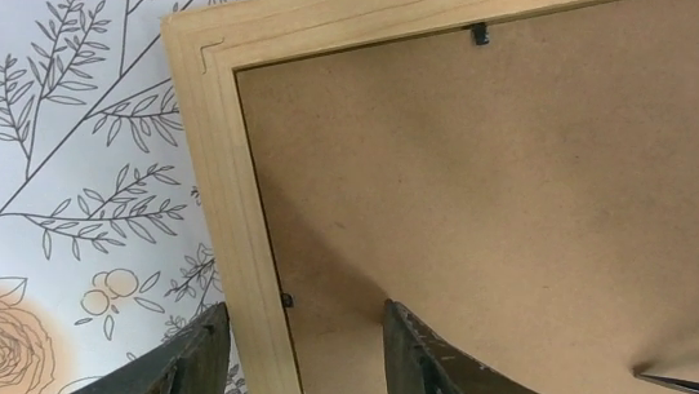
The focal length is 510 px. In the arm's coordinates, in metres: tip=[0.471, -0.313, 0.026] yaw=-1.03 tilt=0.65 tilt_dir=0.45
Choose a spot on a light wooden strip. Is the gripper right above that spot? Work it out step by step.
Light wooden strip: pixel (217, 41)
Where the gripper would land: (303, 308)
Offset right in the image ≈ -0.022 m
Offset up in the image ≈ 0.076 m
Image right, in the arm's axes = (cos(yaw), sin(yaw)) = (cos(-1.03), sin(-1.03)) = (0.515, -0.857)
Image up, in the arm's axes = (-sin(yaw), cos(yaw)) = (0.857, 0.515)
Move = offset right * image right + offset up * image up = -0.022 * (0.515, -0.857) + 0.076 * (0.857, 0.515) = (0.054, 0.058) m
Target = tip + move = (0.471, -0.313) + (0.054, 0.058) = (0.525, -0.255) m
Distance to move = sqrt(0.054^2 + 0.058^2) = 0.079 m
Lined up (within 0.02 m)? 0.079 >= 0.02, so no
